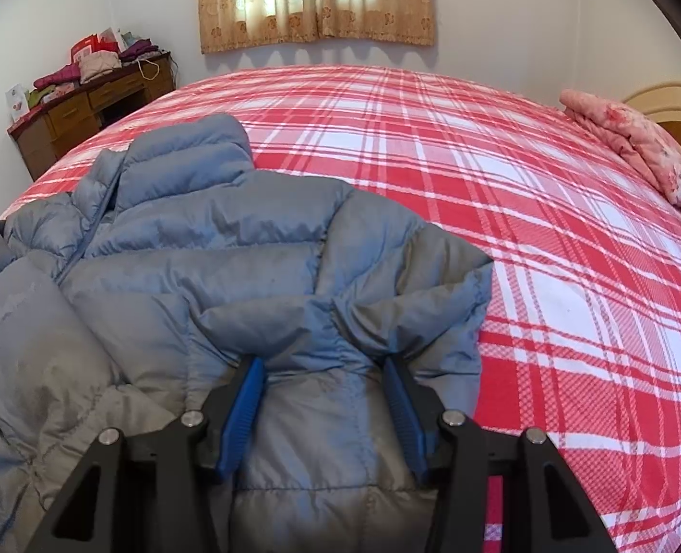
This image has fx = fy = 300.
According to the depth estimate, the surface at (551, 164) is 29.5cm from the camera.
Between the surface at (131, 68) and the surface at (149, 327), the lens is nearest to the surface at (149, 327).
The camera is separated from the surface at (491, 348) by 12.5cm.
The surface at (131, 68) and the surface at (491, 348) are 226.7cm apart.
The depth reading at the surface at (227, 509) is 6.5cm.
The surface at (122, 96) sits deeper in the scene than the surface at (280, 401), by 112.8cm.
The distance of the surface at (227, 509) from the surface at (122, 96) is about 216.5cm.
